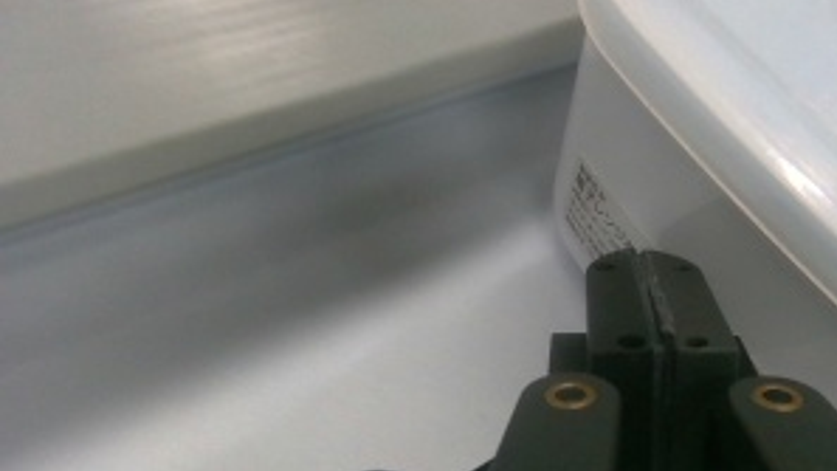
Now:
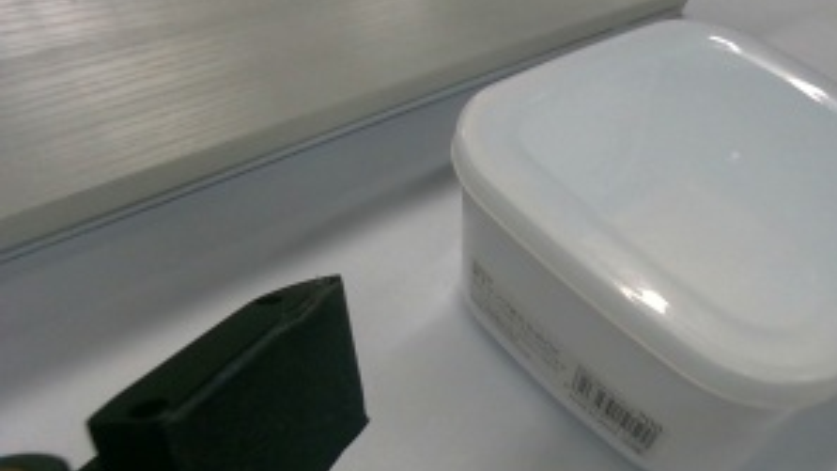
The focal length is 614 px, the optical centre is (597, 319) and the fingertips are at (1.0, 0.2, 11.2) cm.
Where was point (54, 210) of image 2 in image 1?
[125, 162]
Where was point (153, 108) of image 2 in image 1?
[270, 20]
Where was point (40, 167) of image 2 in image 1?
[111, 96]
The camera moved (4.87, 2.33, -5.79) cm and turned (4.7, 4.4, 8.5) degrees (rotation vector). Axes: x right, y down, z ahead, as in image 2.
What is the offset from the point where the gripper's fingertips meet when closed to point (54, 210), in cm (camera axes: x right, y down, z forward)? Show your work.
In image 1: (125, 162)
Lens distortion: small
With the camera's turn undone = (125, 162) rotated by (-4.7, -4.4, -8.5) degrees = (37, 284)
Shift in y = 284 − 210 = 74 px
Pixels from centre = 284 − 319 = -35 px
Depth = (focal length × move down − pixels from centre × move ahead) / shift = (614 × 2.33 − (-35) × (-5.79)) / 74 = (1430.62 − 202.65) / 74 = 1227.97 / 74 = 16.6 cm
Right of the camera ≈ -14.9 cm
Down from the camera ≈ -3.0 cm
Offset = (right, down, depth) − fingertips = (-14.9, -3.0, 16.6) − (1.0, 0.2, 11.2) = (-15.9, -3.2, 5.4) cm
Between the fingers? no
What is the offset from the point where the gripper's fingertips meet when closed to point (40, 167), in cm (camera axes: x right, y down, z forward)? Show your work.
In image 1: (111, 96)
Lens distortion: small
With the camera's turn undone = (111, 96) rotated by (-4.7, -4.4, -8.5) degrees = (15, 218)
Shift in y = 218 − 167 = 51 px
Pixels from centre = 218 − 319 = -101 px
Depth = (focal length × move down − pixels from centre × move ahead) / shift = (614 × 2.33 − (-101) × (-5.79)) / 51 = (1430.62 − 584.79) / 51 = 845.83 / 51 = 16.6 cm
Right of the camera = (x − centre x) × depth / focal length = (40 − 597) × 16.6 / 614 = -15.1 cm
Down from the camera = (y − centre y) × depth / focal length = (167 − 319) × 16.6 / 614 = -4.1 cm
Offset = (right, down, depth) − fingertips = (-15.1, -4.1, 16.6) − (1.0, 0.2, 11.2) = (-16.1, -4.3, 5.4) cm
Between the fingers? no
